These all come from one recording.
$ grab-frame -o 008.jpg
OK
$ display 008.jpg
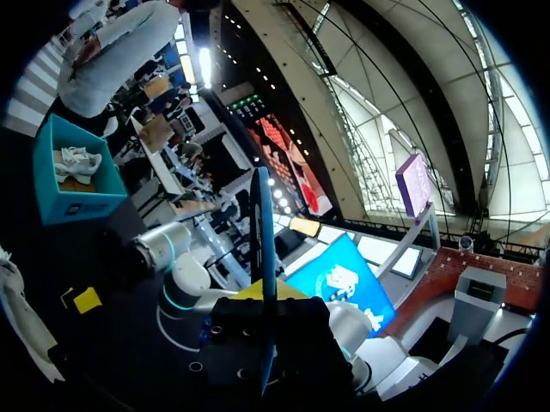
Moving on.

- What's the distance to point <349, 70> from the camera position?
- 13.3 ft
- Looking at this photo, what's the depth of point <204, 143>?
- 19.0 ft
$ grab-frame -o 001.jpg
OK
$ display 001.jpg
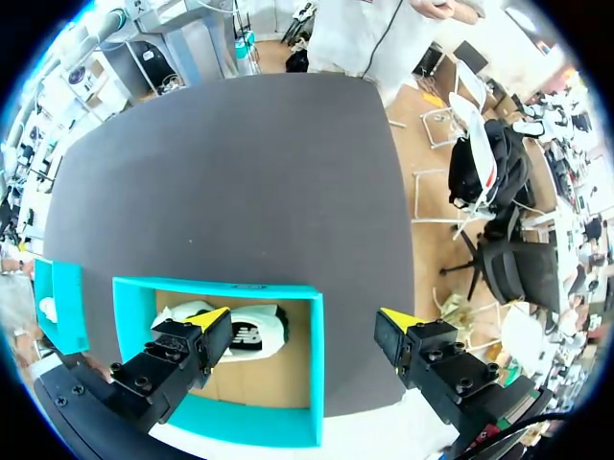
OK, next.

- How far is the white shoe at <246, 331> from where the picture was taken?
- 1.1 ft
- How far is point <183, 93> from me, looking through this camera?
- 1.6 ft
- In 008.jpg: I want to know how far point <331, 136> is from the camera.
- 19.7 ft
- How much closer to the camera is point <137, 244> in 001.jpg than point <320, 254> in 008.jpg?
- 3.1 ft
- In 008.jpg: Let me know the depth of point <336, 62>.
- 13.7 ft
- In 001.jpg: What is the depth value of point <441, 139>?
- 4.7 ft
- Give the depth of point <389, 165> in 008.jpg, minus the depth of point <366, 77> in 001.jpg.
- 14.5 ft
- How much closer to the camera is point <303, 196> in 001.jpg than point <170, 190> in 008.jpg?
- 4.6 ft
